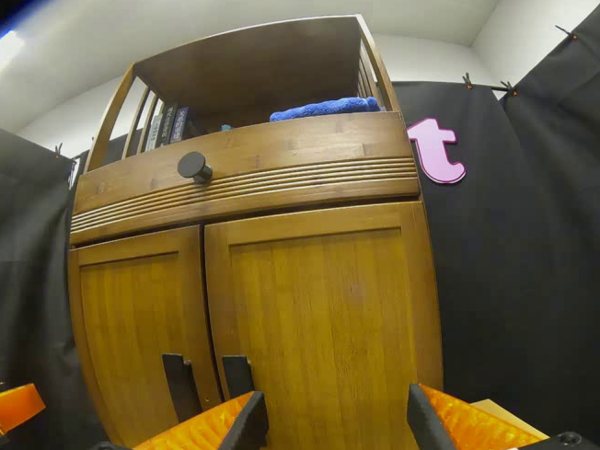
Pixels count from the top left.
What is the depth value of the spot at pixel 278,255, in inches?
I'd estimate 14.0 in.

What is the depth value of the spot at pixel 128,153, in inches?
I'd estimate 28.4 in.

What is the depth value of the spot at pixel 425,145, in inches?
I'd estimate 41.0 in.

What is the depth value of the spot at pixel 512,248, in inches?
I'd estimate 34.8 in.

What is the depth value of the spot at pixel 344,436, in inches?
I'd estimate 11.3 in.

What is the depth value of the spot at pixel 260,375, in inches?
I'd estimate 12.8 in.

